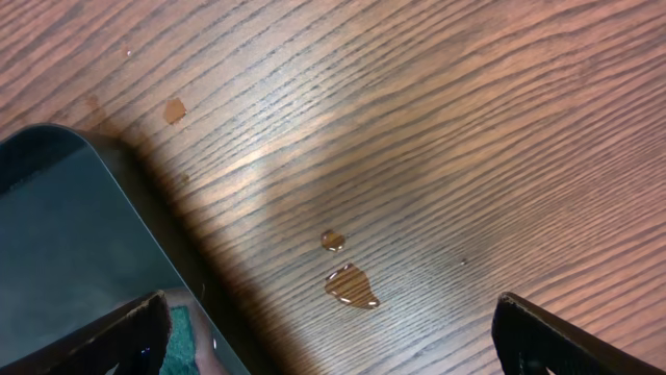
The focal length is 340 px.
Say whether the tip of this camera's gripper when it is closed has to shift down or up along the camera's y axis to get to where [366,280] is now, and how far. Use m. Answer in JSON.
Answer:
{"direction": "down", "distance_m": 0.026}

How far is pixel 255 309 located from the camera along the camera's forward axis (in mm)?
220

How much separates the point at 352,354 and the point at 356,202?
10.6cm

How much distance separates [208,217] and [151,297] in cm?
12.5

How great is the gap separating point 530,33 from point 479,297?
0.165 meters

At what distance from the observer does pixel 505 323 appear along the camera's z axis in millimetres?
89

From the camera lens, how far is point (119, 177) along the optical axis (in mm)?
169

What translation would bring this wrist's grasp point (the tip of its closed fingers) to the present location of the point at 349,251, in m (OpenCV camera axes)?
(0.012, 0.007, 0.120)

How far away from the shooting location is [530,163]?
206 mm

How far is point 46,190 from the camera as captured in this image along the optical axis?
20.1 centimetres

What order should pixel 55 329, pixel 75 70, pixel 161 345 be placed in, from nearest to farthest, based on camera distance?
pixel 161 345 → pixel 75 70 → pixel 55 329

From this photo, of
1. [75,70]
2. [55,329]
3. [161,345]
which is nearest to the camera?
[161,345]

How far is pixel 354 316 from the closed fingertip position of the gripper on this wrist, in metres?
0.138

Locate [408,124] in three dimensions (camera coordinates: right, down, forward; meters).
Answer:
(0.047, -0.037, 0.201)

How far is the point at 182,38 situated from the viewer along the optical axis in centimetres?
19.0

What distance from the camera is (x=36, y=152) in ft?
0.592

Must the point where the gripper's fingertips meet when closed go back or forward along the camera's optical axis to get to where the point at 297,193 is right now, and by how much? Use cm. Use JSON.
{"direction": "forward", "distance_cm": 11.2}

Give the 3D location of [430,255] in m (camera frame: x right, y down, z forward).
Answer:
(0.064, 0.044, 0.216)

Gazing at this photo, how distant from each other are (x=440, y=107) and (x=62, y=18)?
0.220 meters

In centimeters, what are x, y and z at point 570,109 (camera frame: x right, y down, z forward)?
(14.5, -4.6, 20.1)

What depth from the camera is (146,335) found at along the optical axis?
8.3cm

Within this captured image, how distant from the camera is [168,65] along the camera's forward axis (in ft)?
0.632

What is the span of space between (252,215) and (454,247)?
5.08 inches

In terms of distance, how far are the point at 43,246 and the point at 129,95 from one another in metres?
0.110

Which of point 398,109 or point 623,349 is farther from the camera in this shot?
point 623,349

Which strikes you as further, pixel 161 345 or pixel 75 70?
pixel 75 70

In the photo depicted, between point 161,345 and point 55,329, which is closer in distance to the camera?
point 161,345
